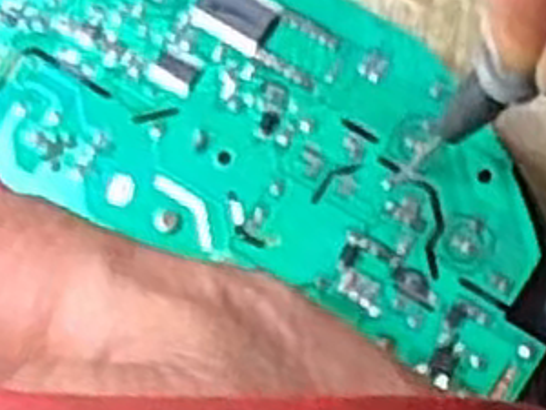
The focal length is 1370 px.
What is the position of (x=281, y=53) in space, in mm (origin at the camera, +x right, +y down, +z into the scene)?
(2, -33, 300)

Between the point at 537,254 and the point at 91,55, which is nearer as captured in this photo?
the point at 537,254

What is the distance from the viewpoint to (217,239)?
0.29 meters

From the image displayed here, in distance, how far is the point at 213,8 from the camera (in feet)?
1.00

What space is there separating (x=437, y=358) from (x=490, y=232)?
0.093 feet

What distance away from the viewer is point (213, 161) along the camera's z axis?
297 millimetres

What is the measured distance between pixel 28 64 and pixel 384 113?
0.08 metres

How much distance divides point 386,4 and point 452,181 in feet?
0.25

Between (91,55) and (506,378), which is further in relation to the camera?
(91,55)

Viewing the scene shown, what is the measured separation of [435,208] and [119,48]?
0.08 m

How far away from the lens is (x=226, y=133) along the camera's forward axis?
0.979 feet

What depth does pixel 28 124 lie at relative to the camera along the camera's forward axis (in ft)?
1.01

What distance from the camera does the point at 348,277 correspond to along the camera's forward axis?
0.29 m

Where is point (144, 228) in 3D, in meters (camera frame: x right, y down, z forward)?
(-0.027, 0.005, 0.297)

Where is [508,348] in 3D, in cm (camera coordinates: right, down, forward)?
(4.8, 2.9, 27.6)

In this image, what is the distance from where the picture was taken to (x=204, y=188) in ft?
0.97

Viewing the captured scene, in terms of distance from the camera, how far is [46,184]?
0.30 meters

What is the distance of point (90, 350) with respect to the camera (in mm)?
153

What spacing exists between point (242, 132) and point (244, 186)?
12mm

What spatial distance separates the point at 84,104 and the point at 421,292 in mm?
86
